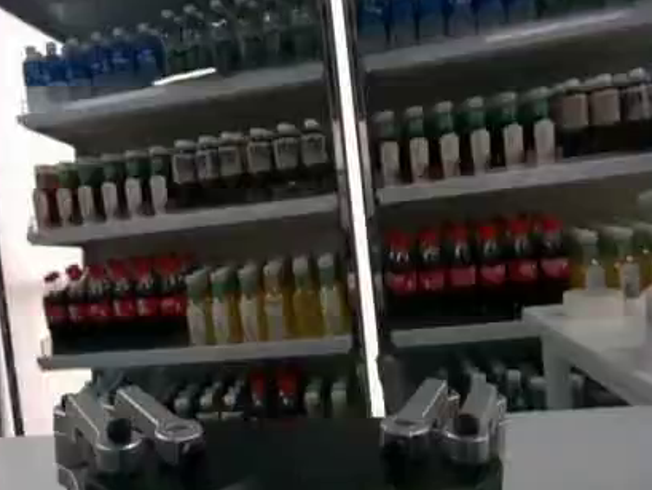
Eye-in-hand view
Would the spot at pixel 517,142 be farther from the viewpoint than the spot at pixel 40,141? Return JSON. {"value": false}
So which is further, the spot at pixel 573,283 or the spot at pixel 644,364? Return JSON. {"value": "spot at pixel 573,283"}
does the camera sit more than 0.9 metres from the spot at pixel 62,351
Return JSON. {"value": true}
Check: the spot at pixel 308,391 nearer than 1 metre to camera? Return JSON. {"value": false}
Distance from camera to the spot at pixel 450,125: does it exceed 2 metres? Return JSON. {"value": false}
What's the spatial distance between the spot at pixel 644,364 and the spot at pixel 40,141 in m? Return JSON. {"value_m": 2.13}
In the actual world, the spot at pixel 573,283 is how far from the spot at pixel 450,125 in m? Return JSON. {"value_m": 0.48}
